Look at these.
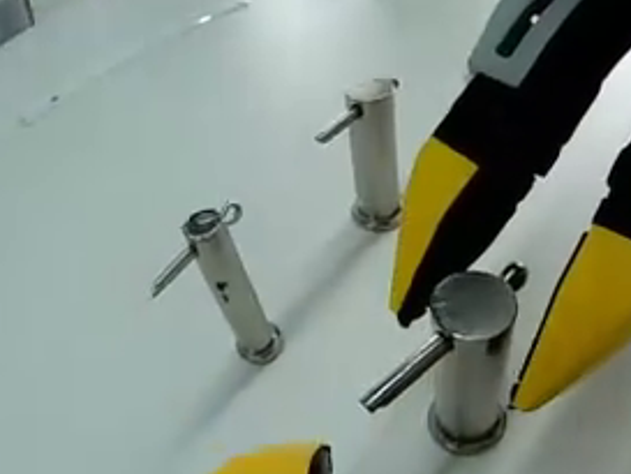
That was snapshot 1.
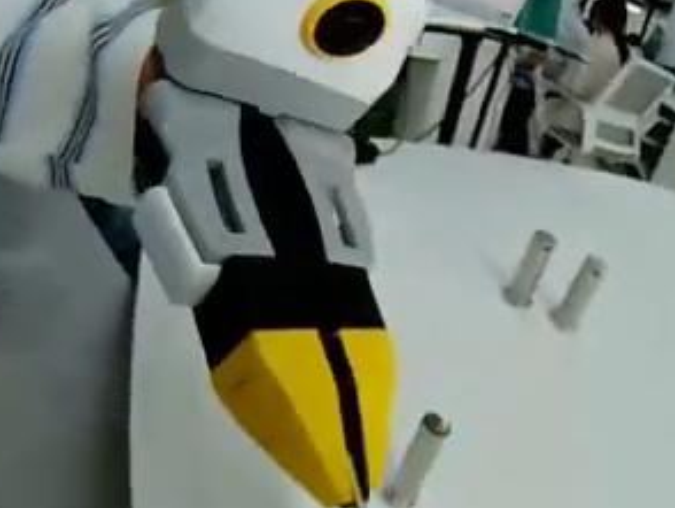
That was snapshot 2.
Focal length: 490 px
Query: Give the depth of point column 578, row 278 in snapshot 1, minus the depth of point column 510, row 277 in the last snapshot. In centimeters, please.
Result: -32.1 cm
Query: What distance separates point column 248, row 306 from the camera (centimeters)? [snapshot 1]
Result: 16.4 cm
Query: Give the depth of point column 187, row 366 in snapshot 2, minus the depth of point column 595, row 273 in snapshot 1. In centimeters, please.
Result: 18.8 cm
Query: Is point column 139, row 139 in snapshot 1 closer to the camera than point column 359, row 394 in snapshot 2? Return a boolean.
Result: False
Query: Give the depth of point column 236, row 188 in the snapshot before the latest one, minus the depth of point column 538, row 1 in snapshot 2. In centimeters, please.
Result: -134.7 cm
